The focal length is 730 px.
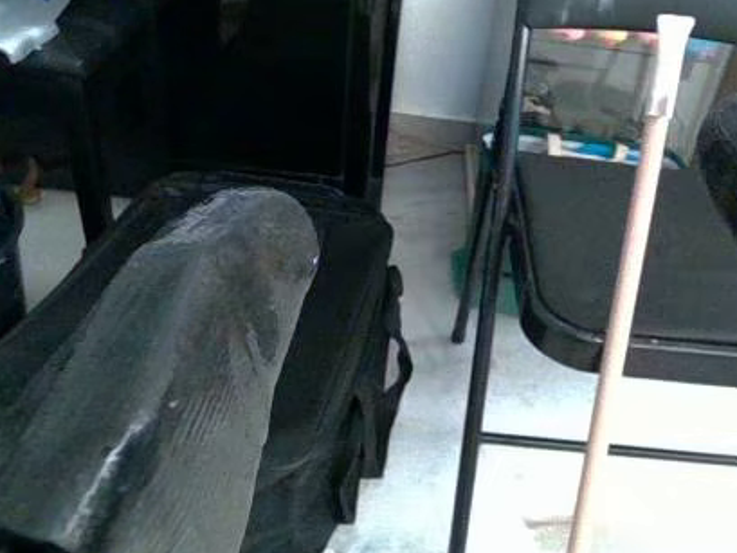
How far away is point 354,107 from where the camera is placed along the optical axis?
3.381 feet

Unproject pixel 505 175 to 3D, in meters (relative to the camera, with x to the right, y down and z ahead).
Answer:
(0.150, -0.112, 0.781)

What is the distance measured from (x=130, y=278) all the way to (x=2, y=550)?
26 mm

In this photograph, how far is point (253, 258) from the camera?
0.09 m

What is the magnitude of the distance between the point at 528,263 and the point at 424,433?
401 mm

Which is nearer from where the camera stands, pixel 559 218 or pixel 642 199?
pixel 642 199

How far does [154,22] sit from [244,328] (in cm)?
101.2

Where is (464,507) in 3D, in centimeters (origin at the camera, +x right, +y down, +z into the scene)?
(10.8, 25.4, 82.7)

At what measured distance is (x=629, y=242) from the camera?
0.58 meters

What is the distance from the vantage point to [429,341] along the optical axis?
3.802 feet

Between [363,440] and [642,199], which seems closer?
[642,199]

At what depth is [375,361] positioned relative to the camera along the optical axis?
0.89m

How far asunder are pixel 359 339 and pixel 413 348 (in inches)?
12.33

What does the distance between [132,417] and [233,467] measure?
1.5cm

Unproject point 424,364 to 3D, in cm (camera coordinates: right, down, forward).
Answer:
(8.7, 13.1, 111.9)

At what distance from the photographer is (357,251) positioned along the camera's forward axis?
956 millimetres

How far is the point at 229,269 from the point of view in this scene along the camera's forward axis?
8.0 cm

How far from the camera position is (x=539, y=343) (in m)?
0.66

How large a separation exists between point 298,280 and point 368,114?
0.95m

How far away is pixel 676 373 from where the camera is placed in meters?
0.63

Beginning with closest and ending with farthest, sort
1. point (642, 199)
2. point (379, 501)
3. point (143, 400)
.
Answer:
point (143, 400), point (642, 199), point (379, 501)

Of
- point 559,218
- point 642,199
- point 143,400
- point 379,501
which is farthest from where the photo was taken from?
point 379,501
